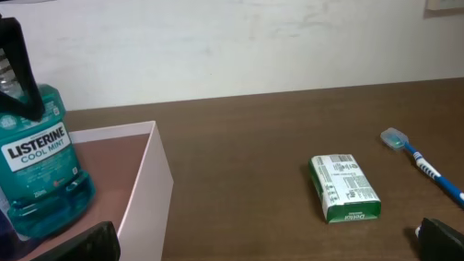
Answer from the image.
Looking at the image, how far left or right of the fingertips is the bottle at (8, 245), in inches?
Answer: 9.8 in to the left.
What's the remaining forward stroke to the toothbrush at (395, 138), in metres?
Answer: 0.306 m.
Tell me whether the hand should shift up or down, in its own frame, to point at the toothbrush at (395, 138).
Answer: Down.
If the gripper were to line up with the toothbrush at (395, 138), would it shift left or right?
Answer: Right.
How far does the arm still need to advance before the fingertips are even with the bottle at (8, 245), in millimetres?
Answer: 143 mm.
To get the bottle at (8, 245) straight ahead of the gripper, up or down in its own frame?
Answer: Down.
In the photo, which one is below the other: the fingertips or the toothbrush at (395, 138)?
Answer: The fingertips.
